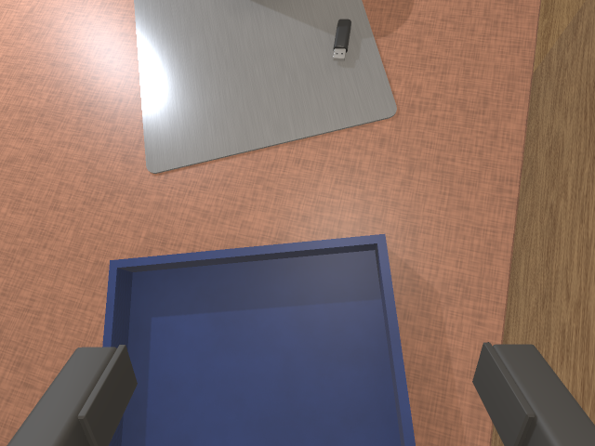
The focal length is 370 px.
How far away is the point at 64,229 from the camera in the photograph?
14.67 inches

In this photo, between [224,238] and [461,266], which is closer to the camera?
[461,266]

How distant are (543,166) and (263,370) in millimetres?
1073

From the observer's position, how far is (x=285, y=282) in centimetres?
32.6

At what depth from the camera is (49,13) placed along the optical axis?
464mm

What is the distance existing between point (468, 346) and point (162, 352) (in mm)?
257

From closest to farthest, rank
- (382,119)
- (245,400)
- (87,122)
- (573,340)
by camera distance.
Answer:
(245,400) → (382,119) → (87,122) → (573,340)

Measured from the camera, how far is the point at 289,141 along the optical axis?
37.0cm

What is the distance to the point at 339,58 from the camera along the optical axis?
0.38 meters

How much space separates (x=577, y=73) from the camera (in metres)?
0.96

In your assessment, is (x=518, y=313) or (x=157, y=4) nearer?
(x=157, y=4)

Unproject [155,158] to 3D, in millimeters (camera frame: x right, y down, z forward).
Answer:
(-147, -67, 381)

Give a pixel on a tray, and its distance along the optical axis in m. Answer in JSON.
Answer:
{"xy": [261, 347], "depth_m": 0.313}

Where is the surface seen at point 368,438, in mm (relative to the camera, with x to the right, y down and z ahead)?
(55, 166, 284)

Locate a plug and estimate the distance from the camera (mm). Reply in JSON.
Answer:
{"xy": [341, 39], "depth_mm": 384}

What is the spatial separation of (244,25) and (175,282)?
0.29 m

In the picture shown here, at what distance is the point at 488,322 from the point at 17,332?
1.387ft

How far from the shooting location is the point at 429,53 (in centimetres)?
38.0

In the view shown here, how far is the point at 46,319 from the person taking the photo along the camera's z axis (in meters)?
0.35
